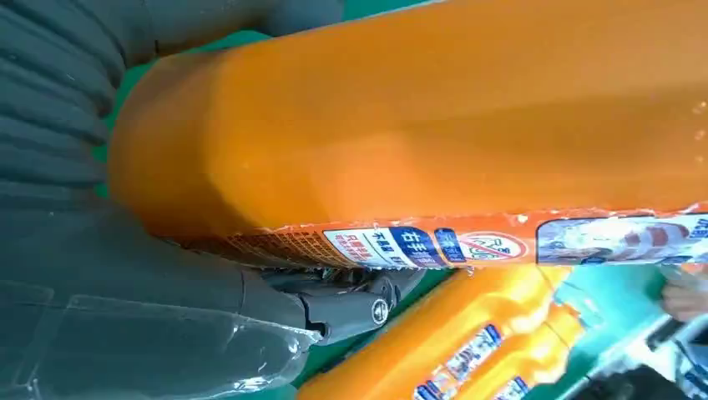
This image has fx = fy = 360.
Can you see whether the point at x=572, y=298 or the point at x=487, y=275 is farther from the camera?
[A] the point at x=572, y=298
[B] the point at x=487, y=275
A
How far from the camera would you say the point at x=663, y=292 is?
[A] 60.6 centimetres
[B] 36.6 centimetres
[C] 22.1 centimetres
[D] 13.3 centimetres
A
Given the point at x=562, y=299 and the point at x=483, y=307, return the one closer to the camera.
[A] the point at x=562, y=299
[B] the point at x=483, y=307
B
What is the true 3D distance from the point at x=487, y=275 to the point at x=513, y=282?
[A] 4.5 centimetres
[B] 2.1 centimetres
B
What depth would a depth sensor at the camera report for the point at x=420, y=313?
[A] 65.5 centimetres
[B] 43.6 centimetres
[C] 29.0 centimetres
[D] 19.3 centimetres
C
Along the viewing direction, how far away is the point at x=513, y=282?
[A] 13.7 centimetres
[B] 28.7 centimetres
B
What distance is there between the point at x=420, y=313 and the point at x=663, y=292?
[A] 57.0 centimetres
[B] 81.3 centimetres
A
